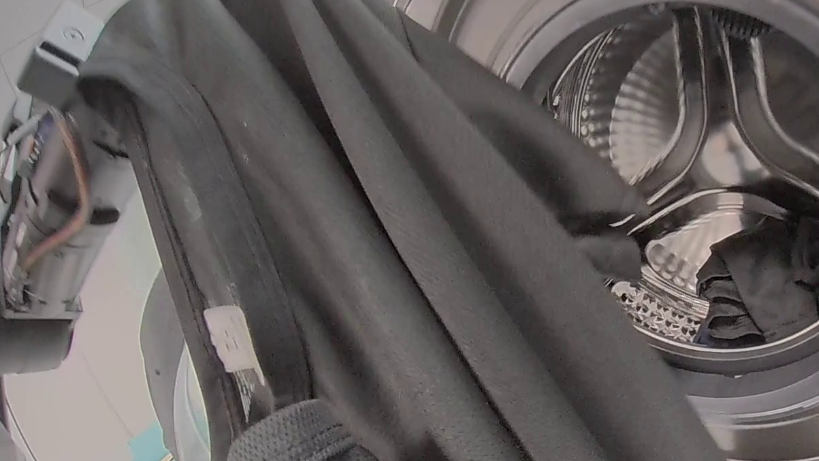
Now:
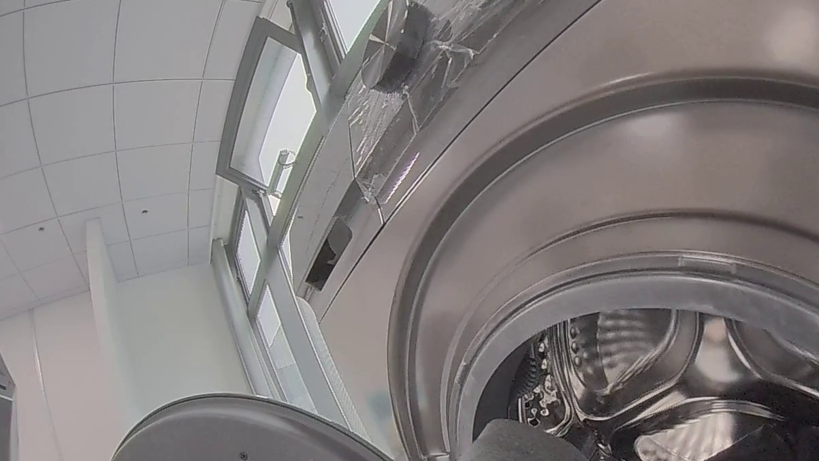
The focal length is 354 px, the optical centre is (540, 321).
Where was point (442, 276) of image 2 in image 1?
[469, 25]
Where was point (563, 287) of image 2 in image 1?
[572, 3]
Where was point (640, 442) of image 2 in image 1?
[651, 247]
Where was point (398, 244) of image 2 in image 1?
[428, 7]
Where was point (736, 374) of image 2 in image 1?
[741, 175]
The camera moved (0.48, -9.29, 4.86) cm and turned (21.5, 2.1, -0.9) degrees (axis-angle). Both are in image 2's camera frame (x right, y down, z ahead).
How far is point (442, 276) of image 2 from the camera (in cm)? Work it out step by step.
Same point in image 1: (469, 25)
Lens distortion: too large to triangulate
Estimated depth: about 21.2 cm
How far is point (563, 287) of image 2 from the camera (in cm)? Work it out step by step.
Same point in image 1: (572, 3)
Lens distortion: too large to triangulate
Estimated depth: about 16.4 cm
